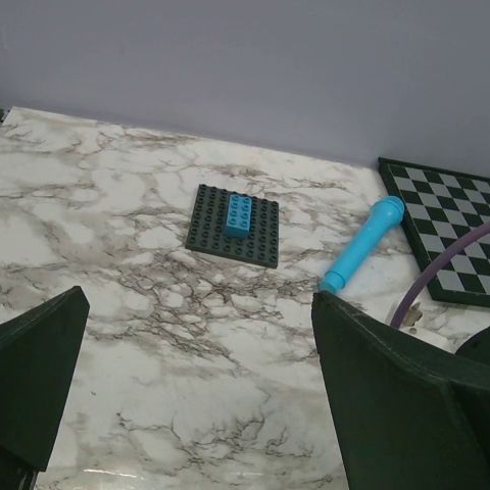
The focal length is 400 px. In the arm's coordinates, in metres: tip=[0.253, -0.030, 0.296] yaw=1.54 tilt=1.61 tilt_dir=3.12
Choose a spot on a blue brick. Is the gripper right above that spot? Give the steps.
Blue brick: pixel (237, 225)
Going straight down, the gripper lands at: (141, 479)
Error right in the image ≈ 0.092 m
Error up in the image ≈ 0.304 m
Image right, in the arm's axes = (cos(yaw), sin(yaw)) = (cos(1.54), sin(1.54)) = (0.031, 1.000)
Image up, in the arm's axes = (-sin(yaw), cos(yaw)) = (-1.000, 0.031)
Move = error right × image right + error up × image up = 0.092 × (0.031, 1.000) + 0.304 × (-1.000, 0.031) = (-0.301, 0.101) m
Goal = tip + move = (0.253, -0.030) + (-0.301, 0.101) = (-0.048, 0.071) m
Distance to move = √((-0.301)² + 0.101²) = 0.317 m
Lined up (within 0.02 m)? 0.317 ≥ 0.02, so no
